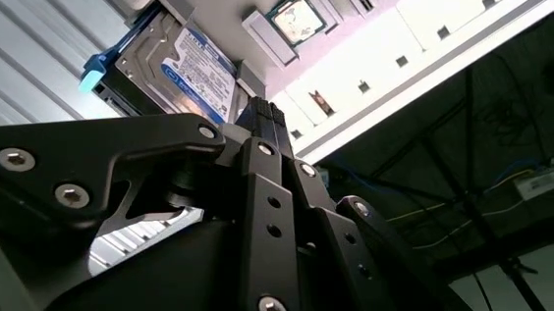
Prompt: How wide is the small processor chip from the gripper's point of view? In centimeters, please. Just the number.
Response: 3.2

